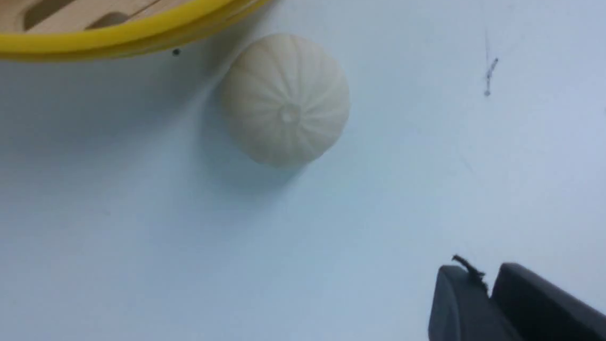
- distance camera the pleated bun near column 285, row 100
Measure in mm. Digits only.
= 185
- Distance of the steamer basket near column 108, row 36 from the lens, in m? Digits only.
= 0.139
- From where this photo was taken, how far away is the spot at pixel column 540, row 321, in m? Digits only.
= 0.093
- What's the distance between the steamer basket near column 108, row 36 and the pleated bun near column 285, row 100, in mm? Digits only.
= 69
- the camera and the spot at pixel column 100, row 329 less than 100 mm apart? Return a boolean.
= False
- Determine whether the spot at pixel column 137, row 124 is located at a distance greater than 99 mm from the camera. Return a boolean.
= True
